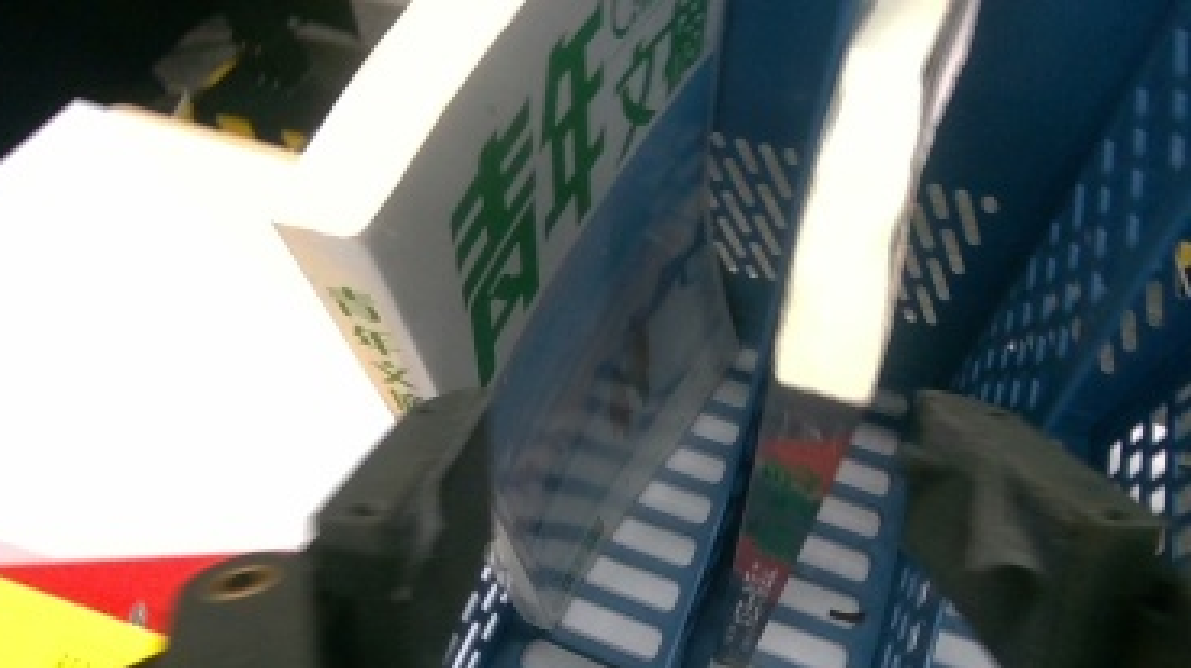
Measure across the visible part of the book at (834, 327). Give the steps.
Actual size ≈ 1.7 cm
Endpoints: (783, 314), (886, 342)
Size in the image = √((886 − 783)² + (342 − 314)²) = 107 px
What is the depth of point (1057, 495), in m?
0.071
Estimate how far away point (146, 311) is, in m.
0.438
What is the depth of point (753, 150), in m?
0.302
